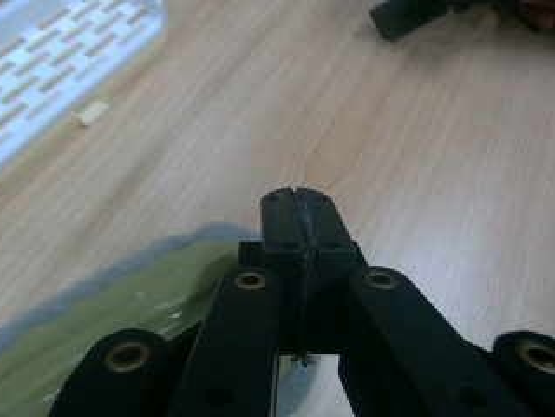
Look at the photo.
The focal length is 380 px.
(1) Compare the depth of pixel 540,233 and pixel 292,332. Which is farther? Use a full sentence.
Solution: Out of pixel 540,233 and pixel 292,332, the one further from the camera is pixel 540,233.
(2) Could you check which is nearer to the camera, pixel 172,254 or pixel 333,75? Use a full sentence.
Solution: Looking at pixel 172,254 and pixel 333,75, what sits nearer the lens is pixel 172,254.
(3) How far is pixel 132,122 from where the picture was taken? No need to be exact. Use a full sentence.
Solution: Relative to the camera, pixel 132,122 sits at a depth of 195 mm.
(4) From this vantage point, how far off is pixel 420,275? No need to be exact. Use a full sentence.
Solution: The z-distance from the camera to pixel 420,275 is 175 mm.
(5) What distance separates pixel 420,275 from pixel 417,266? No need to be exact. Use a full sentence.
Solution: The vector from pixel 420,275 to pixel 417,266 has a length of 4 mm.
(6) What's the camera's distance to pixel 417,266? No need to be exact. Use a full sentence.
Solution: The estimated depth of pixel 417,266 from the camera is 177 mm.
(7) How far is it from pixel 172,254 over to pixel 132,122? No need to be exact. Use a full sentence.
Solution: The direct distance between pixel 172,254 and pixel 132,122 works out to 79 mm.
